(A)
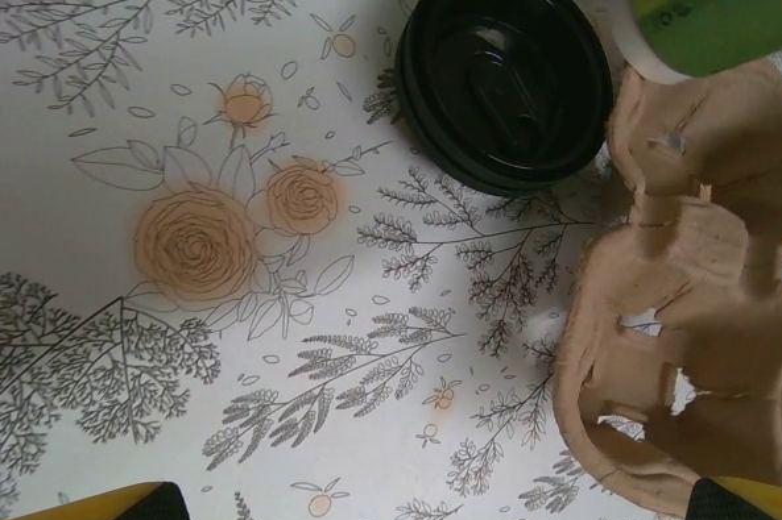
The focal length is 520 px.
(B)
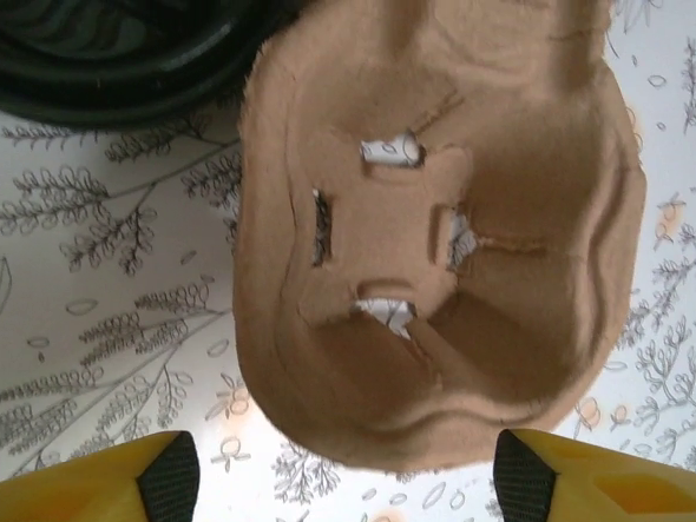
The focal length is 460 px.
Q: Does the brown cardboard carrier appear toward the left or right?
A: right
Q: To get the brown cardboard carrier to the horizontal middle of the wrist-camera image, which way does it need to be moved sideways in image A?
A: left
